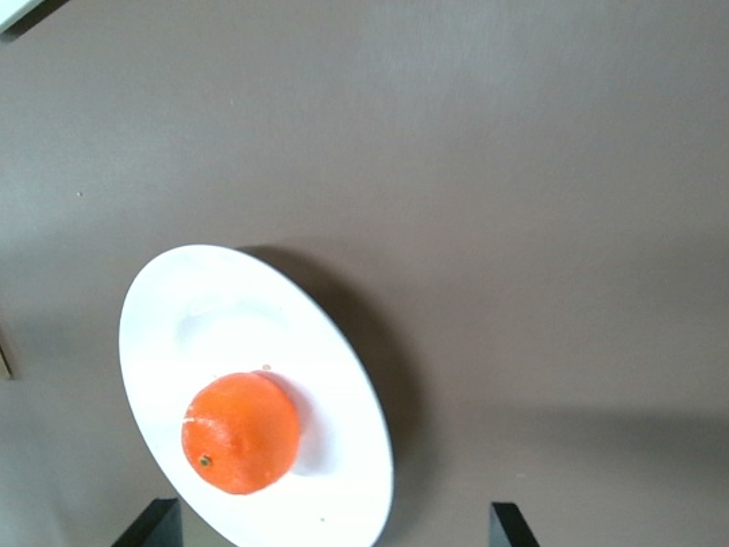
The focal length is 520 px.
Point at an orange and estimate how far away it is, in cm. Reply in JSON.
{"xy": [240, 423], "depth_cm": 28.1}
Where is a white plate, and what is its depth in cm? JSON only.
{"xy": [211, 314], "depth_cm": 32.3}
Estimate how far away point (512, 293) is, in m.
0.24
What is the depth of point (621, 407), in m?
0.23
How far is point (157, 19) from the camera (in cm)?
29.3
